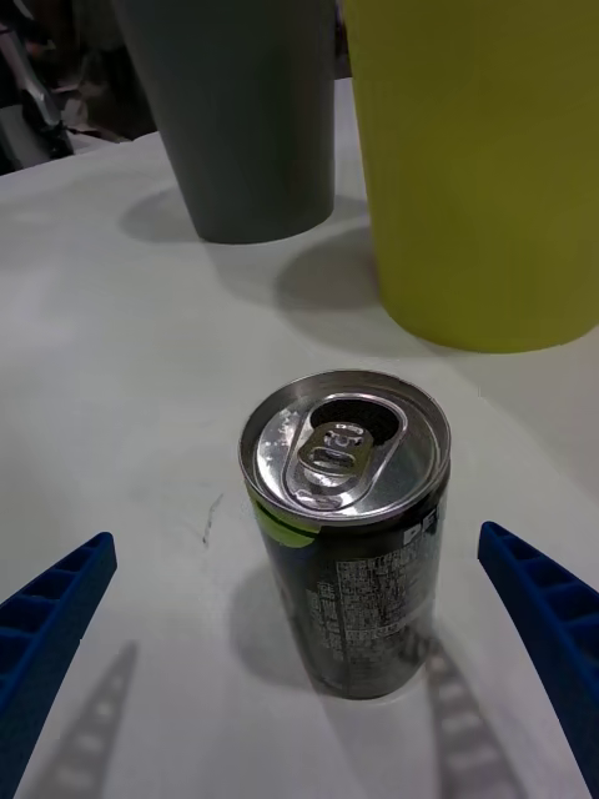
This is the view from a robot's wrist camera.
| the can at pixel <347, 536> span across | 4.7 cm. |
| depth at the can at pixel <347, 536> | 10.7 cm. |
